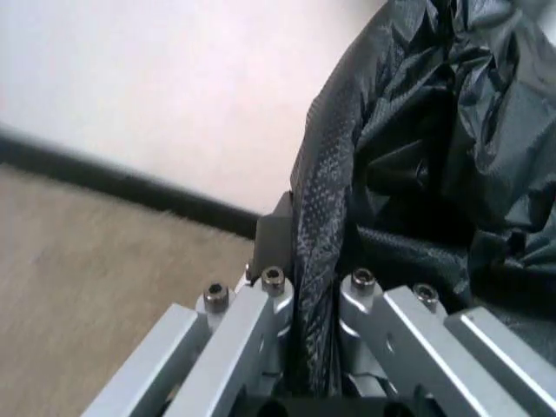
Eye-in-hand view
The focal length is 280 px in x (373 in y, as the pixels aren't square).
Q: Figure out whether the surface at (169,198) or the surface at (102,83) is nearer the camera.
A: The surface at (102,83), it seems.
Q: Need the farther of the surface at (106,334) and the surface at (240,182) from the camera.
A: The surface at (240,182) is more distant.
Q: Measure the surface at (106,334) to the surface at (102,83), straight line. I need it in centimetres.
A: Around 27.0 centimeters.
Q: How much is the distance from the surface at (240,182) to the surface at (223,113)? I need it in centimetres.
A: Close to 10.7 centimeters.
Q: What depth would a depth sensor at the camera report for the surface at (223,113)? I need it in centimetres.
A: Somewhere near 44.9 centimeters.
